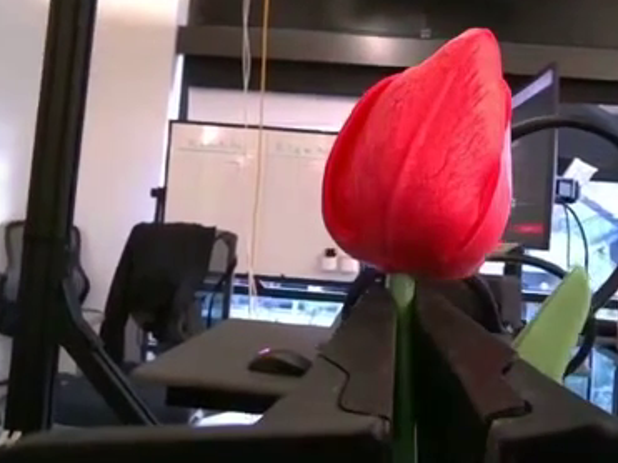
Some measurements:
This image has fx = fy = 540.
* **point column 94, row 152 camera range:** 11.0 feet
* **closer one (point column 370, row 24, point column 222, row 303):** point column 222, row 303
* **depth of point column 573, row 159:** 10.2 feet
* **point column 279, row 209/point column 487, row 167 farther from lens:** point column 279, row 209
